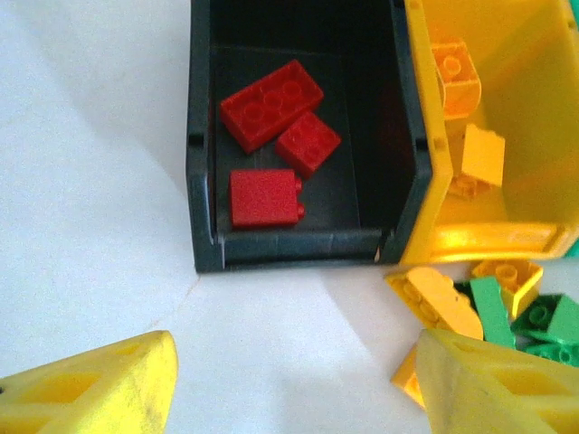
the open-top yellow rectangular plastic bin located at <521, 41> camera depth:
25.5 centimeters
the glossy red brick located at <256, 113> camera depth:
23.1 centimeters
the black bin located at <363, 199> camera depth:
23.9 centimeters
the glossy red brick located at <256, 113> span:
6.6 centimeters
